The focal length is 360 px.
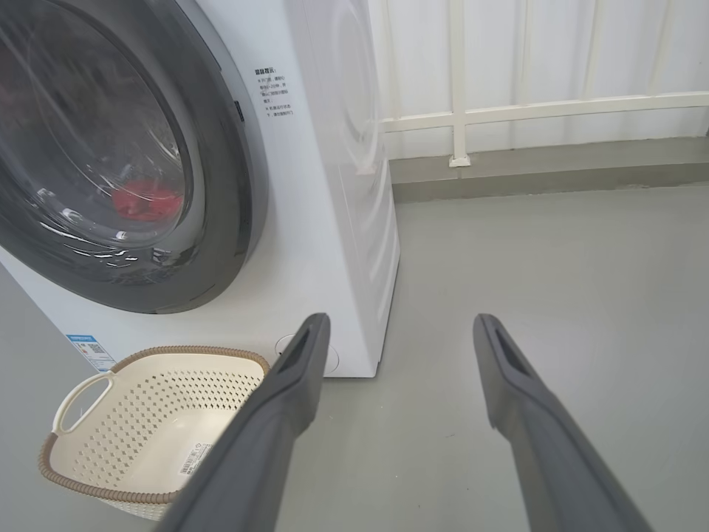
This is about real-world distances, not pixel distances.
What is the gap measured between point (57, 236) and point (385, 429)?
60.6 centimetres

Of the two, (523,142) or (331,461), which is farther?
(523,142)

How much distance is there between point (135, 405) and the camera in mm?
657

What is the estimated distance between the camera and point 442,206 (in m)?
1.28

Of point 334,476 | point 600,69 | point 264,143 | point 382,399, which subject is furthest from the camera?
point 600,69

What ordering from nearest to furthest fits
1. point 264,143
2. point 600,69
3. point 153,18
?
point 153,18 → point 264,143 → point 600,69

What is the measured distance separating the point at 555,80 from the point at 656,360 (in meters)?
1.02

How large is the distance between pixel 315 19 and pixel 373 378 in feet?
1.85

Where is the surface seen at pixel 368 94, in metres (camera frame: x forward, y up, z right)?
(0.687, 0.310, 0.026)

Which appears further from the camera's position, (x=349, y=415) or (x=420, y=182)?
(x=420, y=182)

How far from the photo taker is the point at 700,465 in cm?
42.3

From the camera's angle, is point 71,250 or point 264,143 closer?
point 264,143

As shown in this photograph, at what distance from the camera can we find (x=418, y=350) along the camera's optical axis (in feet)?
2.38

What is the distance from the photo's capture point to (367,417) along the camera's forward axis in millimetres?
620

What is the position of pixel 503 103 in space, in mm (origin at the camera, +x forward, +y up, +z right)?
(1278, 572, 525)

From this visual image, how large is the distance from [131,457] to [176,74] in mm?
612

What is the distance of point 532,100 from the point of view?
1257 mm

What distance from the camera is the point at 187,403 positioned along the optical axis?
0.70 metres

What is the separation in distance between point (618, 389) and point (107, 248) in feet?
2.82

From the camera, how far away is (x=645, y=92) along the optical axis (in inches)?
45.64

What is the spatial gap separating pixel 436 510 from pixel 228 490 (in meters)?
0.52

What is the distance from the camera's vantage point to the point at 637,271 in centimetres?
78.8

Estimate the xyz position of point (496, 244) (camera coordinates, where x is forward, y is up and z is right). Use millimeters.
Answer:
(1005, 59, 403)
